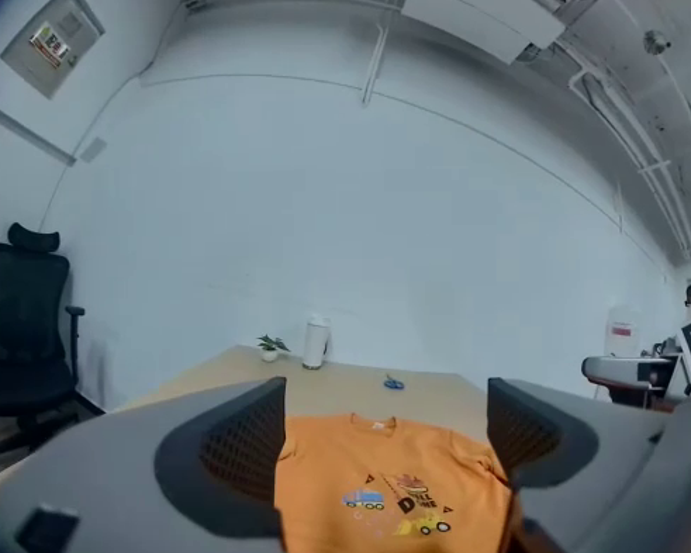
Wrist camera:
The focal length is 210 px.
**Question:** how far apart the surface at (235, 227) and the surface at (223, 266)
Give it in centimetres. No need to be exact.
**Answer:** 17cm

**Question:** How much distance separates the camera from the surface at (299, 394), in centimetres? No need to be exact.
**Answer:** 54cm

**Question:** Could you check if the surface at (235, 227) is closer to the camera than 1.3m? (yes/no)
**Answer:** yes

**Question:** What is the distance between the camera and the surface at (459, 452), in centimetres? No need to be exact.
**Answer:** 30cm

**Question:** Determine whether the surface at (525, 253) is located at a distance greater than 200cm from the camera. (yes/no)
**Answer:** no

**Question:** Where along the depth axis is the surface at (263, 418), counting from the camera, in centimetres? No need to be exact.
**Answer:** 9cm

